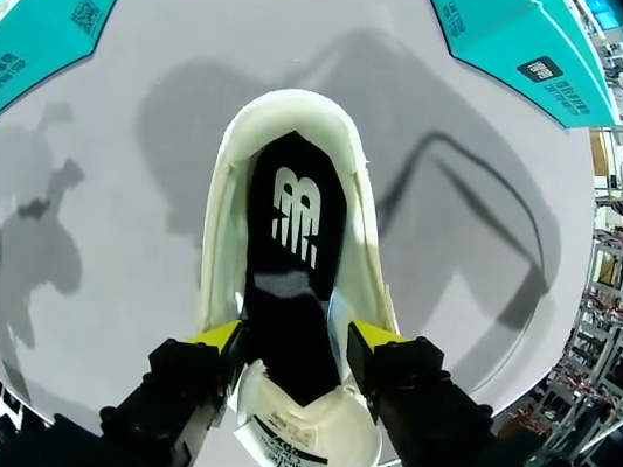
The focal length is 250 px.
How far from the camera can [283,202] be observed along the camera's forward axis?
148 millimetres

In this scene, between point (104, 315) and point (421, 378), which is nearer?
point (421, 378)

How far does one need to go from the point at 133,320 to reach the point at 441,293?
1.016 feet

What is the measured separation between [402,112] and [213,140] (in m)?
0.166

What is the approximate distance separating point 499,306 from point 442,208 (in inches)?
7.16

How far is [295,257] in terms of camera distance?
0.502 ft

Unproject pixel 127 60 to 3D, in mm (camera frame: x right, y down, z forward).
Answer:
(-174, -171, 145)

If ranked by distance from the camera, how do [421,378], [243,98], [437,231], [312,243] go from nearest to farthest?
[421,378] → [312,243] → [243,98] → [437,231]

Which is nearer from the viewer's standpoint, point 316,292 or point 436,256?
point 316,292

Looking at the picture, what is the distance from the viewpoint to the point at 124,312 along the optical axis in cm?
18.0

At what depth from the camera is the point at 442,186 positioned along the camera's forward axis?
212mm

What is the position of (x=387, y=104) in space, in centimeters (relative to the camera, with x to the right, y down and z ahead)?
(6.9, -11.4, 19.3)

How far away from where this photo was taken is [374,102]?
191 mm

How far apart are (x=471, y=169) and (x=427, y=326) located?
171 mm

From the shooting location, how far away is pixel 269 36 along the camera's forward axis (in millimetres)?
167

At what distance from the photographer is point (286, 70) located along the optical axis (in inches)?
6.90

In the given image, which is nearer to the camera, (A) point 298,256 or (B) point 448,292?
(A) point 298,256

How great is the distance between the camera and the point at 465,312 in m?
0.241

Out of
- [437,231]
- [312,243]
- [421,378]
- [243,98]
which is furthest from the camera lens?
[437,231]

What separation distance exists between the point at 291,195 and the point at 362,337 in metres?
0.091

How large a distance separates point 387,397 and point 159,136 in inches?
8.86

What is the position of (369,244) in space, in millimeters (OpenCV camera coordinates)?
(26, 5, 107)

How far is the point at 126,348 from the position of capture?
0.604 feet
